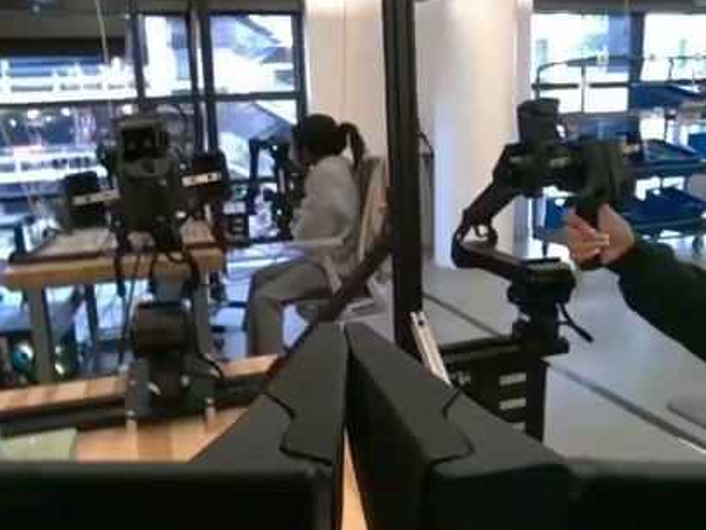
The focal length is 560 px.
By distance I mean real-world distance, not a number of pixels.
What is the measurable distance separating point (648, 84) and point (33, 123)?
520.3cm

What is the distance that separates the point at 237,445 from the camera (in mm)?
61

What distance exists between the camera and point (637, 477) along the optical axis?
0.037 m

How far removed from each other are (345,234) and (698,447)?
1.754 metres

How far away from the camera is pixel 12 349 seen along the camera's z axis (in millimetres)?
2450

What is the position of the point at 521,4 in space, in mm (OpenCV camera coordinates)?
(1275, -1992, 4385)

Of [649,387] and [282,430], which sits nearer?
[282,430]

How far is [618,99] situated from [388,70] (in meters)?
5.136

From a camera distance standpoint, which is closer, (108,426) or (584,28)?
(108,426)

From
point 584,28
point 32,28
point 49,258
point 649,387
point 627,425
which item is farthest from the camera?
point 584,28

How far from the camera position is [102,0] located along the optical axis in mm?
3952

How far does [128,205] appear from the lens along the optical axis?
1.926ft

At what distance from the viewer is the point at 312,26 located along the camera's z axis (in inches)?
165.87

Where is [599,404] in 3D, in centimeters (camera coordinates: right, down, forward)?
(121.9, 69.5, 294.2)

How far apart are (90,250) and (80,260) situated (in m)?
0.139

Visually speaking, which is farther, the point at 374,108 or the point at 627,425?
the point at 374,108

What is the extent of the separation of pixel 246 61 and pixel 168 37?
0.617 metres

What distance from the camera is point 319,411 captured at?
0.070 meters

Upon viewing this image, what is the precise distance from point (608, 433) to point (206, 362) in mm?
2361

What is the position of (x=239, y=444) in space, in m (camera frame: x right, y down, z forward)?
(-0.013, 0.020, 0.061)

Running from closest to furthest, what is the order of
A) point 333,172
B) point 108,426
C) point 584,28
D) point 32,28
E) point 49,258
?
point 108,426 → point 49,258 → point 333,172 → point 32,28 → point 584,28

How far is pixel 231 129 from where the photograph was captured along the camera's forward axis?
4.401m

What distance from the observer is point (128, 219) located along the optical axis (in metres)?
0.588
